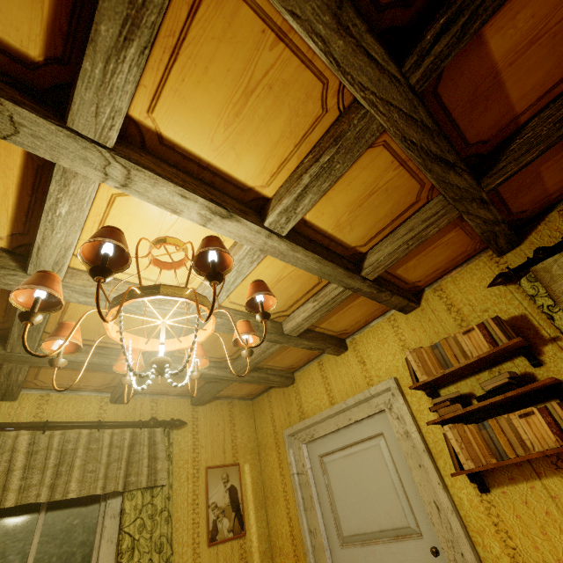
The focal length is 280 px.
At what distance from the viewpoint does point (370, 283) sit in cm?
206

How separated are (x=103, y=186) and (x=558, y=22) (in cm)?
199

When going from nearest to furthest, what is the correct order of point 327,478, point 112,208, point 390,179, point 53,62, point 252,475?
1. point 53,62
2. point 112,208
3. point 390,179
4. point 327,478
5. point 252,475

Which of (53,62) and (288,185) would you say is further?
(288,185)

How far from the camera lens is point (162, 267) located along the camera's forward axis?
1.62 metres

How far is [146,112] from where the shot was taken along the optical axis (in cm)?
107

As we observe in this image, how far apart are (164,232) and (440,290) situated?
2191 mm

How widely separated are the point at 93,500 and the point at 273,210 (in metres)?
2.87

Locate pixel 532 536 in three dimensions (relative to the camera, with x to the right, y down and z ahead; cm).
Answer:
(144, 146, 162)

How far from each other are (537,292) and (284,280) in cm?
162

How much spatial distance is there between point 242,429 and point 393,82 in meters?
3.71

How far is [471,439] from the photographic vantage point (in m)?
1.76

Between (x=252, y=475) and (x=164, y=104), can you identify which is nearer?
(x=164, y=104)

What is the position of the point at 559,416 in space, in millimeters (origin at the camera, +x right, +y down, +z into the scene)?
(1489, 724, 1510)

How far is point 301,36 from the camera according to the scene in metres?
0.99

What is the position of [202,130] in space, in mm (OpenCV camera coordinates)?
(-325, -622, 1161)

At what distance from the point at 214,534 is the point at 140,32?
367cm

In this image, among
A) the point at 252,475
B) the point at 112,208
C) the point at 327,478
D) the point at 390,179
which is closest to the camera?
the point at 112,208

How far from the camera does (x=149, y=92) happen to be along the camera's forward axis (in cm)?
103

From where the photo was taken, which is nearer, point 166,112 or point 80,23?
point 80,23

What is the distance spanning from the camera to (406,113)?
1146 mm

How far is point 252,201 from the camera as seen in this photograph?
1.47 m

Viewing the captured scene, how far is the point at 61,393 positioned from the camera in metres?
2.60
